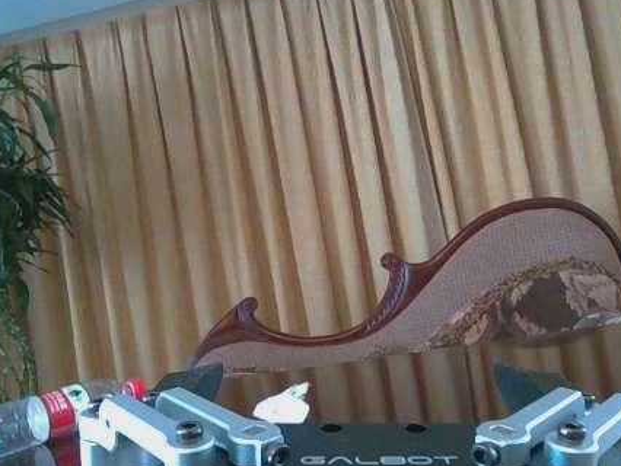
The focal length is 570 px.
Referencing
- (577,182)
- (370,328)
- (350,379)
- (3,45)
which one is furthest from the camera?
(3,45)

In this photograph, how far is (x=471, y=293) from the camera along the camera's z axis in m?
1.952

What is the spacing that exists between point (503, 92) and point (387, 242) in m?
0.858

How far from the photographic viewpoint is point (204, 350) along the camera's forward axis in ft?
7.184

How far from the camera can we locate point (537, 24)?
100.51 inches

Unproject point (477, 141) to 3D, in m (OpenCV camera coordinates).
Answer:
(0.774, -0.421, 2.613)

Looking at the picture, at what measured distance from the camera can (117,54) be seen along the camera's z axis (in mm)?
2880

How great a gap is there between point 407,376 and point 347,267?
6.337 ft

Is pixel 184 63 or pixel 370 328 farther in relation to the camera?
pixel 184 63

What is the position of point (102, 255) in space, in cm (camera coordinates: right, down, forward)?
(-102.7, 11.3, 286.0)

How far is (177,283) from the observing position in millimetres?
2801

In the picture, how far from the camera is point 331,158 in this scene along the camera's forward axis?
266.6 centimetres

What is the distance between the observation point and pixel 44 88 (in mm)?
2933

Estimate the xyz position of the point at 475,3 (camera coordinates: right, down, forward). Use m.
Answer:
(0.766, -1.061, 2.611)

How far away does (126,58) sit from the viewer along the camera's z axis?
2871 millimetres

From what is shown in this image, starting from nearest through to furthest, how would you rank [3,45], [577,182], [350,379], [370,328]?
[350,379] < [370,328] < [577,182] < [3,45]

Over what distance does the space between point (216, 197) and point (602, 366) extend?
2313 mm

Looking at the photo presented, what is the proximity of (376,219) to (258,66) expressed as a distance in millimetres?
936

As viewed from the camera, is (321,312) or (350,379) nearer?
(350,379)

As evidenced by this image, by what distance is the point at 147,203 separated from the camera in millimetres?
2830

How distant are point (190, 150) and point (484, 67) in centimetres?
144.5

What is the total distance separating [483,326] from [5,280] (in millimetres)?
1811

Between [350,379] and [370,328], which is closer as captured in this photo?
[350,379]
